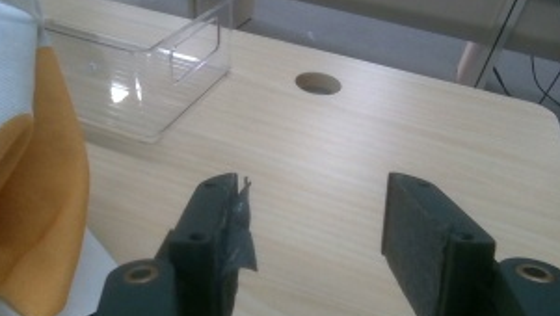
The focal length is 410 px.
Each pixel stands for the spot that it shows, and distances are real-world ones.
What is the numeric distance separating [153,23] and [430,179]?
391 millimetres

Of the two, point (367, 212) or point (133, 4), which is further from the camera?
point (133, 4)

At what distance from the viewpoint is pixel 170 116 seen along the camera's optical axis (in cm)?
35.7

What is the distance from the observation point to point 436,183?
32.6cm

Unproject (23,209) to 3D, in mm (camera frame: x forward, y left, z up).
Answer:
(217, 140, -28)

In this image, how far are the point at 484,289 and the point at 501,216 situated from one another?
10.46 inches

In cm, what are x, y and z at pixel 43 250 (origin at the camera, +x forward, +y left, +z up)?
(21.5, 12.8, -5.0)

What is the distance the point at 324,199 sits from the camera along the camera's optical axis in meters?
0.30

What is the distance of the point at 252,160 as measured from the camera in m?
0.33

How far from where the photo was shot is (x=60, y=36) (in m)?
0.30

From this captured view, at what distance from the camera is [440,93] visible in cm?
44.9

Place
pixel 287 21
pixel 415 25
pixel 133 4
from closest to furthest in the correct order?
pixel 133 4 < pixel 415 25 < pixel 287 21

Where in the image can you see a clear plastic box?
(133,56)

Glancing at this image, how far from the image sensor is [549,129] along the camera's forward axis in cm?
41.1

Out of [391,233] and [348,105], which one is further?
[348,105]

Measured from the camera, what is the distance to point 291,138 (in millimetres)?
355

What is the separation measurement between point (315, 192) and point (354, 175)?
0.132 feet

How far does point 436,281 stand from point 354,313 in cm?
16.7
